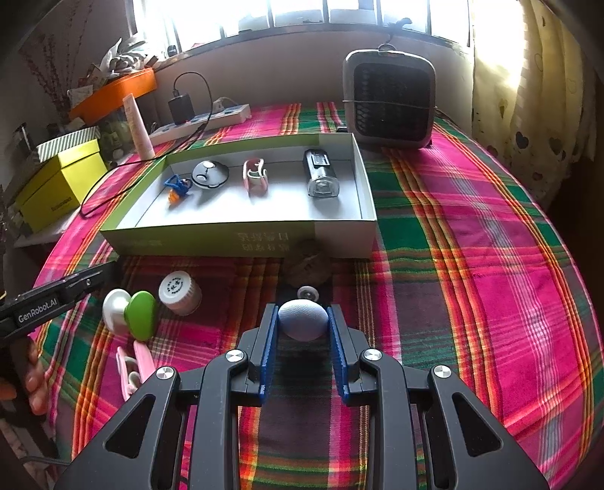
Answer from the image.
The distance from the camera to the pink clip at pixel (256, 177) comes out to 0.218 m.
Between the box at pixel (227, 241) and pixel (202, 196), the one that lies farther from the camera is pixel (202, 196).
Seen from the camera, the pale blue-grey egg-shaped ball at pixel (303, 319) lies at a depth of 0.107 m.
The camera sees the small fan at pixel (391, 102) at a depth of 0.217 m.
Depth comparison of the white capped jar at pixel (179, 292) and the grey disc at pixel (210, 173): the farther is the grey disc.
